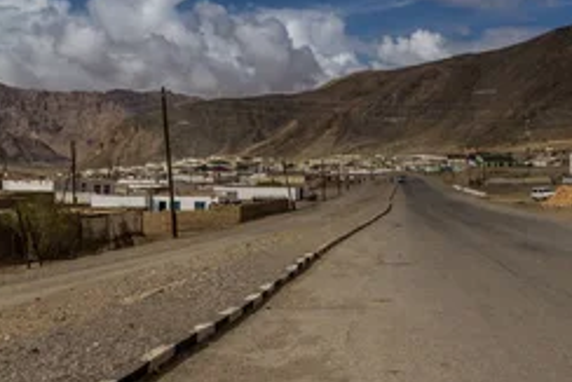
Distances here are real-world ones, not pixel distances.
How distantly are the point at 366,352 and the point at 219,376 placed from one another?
184 cm

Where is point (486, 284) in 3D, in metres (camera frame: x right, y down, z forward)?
(3.67, 1.72, 17.71)

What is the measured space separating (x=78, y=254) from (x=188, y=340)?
3675 cm

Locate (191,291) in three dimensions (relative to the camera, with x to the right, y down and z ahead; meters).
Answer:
(-1.62, 1.75, 17.22)

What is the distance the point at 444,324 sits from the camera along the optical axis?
12.4m

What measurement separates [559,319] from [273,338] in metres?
3.84

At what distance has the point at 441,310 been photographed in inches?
550

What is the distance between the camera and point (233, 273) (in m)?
20.9

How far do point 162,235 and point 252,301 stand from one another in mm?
42139

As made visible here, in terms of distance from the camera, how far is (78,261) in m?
42.0

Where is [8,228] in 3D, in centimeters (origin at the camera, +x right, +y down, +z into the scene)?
(-1221, 168, 4480)

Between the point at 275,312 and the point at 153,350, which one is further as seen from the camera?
the point at 275,312

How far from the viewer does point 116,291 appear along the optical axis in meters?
20.0

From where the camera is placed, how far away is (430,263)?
75.9 ft

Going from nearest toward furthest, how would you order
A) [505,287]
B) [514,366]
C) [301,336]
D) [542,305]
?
[514,366], [301,336], [542,305], [505,287]

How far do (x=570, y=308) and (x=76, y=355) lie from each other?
717cm

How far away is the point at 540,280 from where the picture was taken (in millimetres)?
18569

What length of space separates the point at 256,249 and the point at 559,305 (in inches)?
667

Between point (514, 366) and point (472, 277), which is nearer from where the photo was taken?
point (514, 366)

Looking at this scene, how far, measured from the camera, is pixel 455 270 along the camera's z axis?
21.0m

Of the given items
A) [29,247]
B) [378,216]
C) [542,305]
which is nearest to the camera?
[542,305]

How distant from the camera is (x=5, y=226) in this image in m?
44.8

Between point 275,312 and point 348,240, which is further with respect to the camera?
point 348,240
